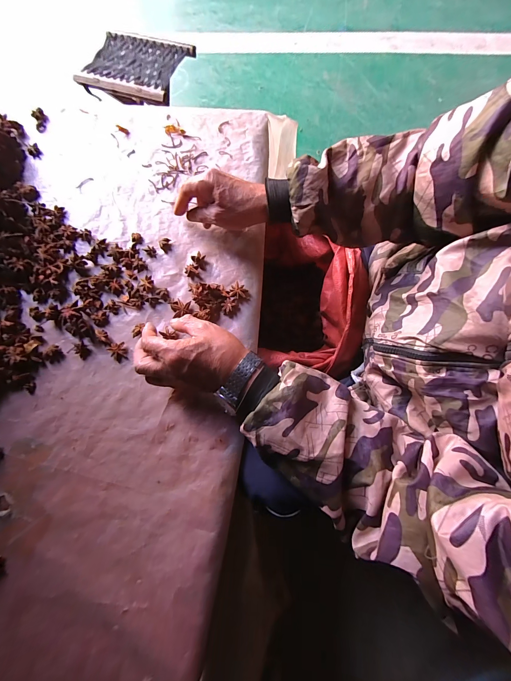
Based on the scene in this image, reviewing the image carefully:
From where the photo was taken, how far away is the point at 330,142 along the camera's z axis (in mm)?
1133

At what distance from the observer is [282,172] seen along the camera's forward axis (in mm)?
722

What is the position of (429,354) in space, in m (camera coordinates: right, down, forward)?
(0.179, 0.014, 0.277)

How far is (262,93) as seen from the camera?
129.4 centimetres

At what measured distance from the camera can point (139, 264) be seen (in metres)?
0.418

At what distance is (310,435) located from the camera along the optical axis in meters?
0.270

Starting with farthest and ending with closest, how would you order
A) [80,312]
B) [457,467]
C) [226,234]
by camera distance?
[226,234] > [80,312] > [457,467]

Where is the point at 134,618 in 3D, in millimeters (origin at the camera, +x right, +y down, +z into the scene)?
(-131, 301, 292)

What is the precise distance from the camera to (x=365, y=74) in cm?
127.2

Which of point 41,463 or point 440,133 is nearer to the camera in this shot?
point 440,133

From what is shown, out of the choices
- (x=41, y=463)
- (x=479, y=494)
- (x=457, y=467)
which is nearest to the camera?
(x=479, y=494)

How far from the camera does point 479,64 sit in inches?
50.28

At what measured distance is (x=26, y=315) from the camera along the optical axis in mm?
399

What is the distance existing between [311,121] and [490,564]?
1.547 meters

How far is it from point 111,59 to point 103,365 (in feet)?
3.733

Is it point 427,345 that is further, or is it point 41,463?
point 41,463

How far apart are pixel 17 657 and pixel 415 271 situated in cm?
64.9

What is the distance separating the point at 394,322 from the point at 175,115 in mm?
540

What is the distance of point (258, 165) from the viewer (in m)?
0.471

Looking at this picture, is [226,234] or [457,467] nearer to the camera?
[457,467]

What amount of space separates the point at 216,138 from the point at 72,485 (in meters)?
0.588

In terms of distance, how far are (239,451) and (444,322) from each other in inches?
10.94

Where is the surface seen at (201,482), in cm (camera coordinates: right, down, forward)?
(-6.8, 17.6, 33.5)
